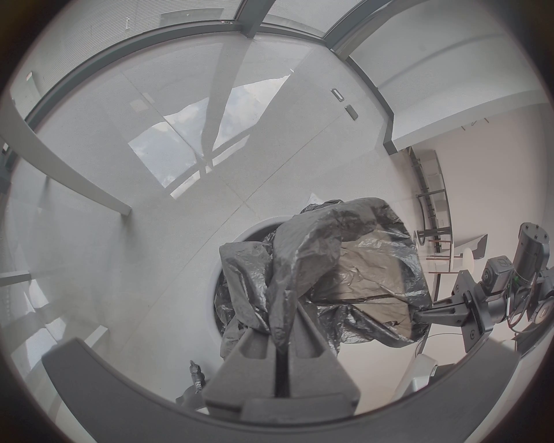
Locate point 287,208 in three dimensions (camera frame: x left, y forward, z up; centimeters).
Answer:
(-3.5, 49.4, 4.5)

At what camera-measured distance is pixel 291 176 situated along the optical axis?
0.520m

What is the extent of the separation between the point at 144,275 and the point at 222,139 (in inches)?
17.24

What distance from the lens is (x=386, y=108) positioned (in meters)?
1.556

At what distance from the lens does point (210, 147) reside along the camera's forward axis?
1.288 feet

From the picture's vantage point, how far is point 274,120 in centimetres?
52.2

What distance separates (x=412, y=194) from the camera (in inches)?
57.54

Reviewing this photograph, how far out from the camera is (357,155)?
2.594 feet

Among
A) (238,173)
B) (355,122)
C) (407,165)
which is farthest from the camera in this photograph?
(407,165)

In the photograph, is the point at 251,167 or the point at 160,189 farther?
the point at 251,167

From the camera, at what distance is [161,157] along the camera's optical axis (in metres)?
0.323

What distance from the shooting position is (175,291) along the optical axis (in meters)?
0.307

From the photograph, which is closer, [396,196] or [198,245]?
[198,245]

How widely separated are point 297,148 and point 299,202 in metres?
0.227

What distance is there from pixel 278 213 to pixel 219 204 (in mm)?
182

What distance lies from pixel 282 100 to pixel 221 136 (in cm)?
37.5

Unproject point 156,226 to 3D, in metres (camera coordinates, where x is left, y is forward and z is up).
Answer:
(0.295, 0.307, -0.010)

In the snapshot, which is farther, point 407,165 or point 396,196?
point 407,165

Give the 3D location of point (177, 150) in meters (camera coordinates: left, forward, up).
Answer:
(0.277, 0.345, 0.199)

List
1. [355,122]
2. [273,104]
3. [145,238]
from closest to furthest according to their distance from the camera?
1. [145,238]
2. [273,104]
3. [355,122]

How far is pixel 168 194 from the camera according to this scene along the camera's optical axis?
1.075ft

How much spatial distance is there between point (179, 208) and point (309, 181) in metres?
0.449

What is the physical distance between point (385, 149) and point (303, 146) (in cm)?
113.8
